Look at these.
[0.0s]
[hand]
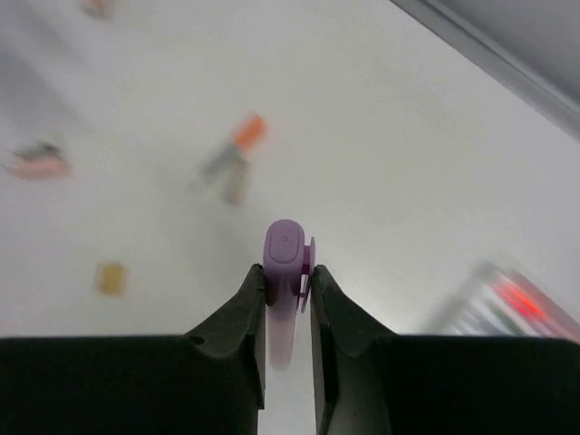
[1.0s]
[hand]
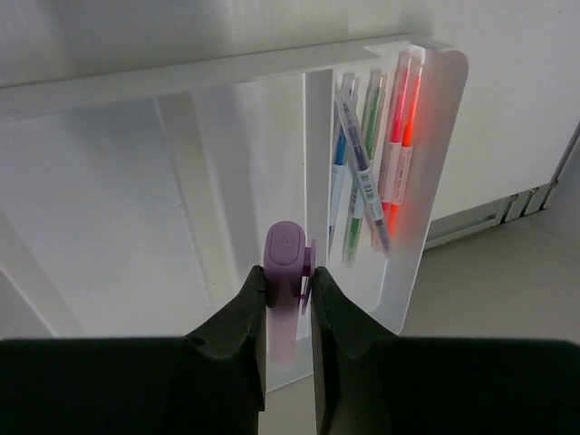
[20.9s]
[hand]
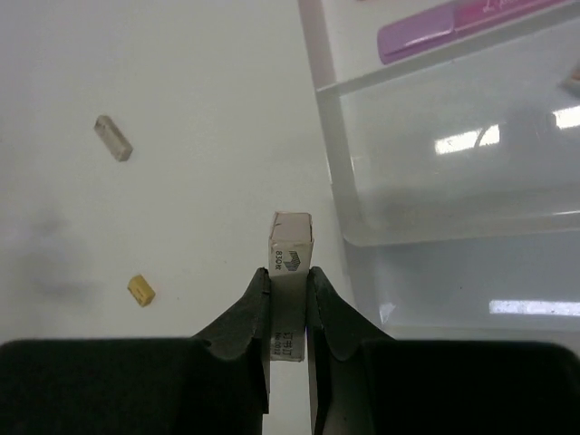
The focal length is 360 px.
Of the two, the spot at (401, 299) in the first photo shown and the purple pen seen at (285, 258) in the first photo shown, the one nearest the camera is the purple pen seen at (285, 258) in the first photo shown.
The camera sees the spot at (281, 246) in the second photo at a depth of 13 cm.
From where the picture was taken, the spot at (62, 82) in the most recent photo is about 43 cm away.
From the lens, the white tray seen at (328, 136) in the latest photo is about 25 cm away.
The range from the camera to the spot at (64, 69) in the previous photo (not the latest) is 15 cm.
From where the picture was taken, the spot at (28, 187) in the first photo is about 44 cm away.
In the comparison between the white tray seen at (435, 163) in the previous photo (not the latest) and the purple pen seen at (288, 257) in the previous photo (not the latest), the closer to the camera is the purple pen.
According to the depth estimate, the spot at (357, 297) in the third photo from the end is 39 cm from the camera.
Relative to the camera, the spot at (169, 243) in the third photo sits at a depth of 39 cm.
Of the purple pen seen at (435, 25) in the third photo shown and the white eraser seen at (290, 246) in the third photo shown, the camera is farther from the purple pen.
